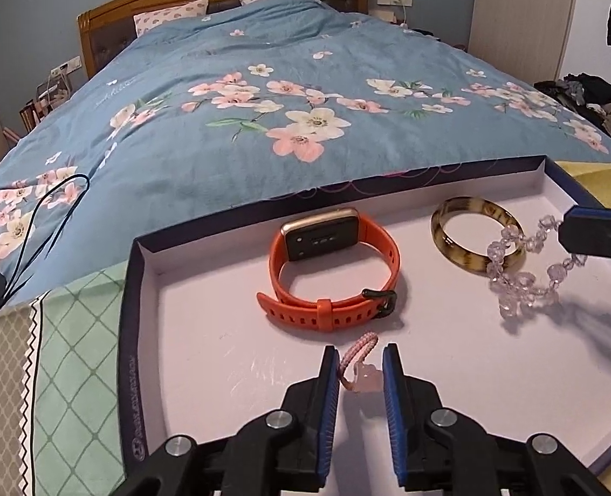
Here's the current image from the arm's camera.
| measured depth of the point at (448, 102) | 0.59 m |
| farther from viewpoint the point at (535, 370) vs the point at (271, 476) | the point at (535, 370) |
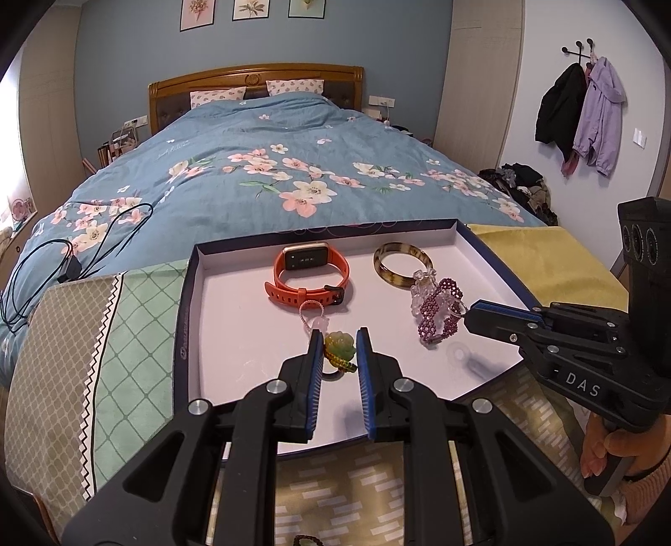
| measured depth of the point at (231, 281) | 0.22 m |
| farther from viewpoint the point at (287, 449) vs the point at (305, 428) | the point at (287, 449) |
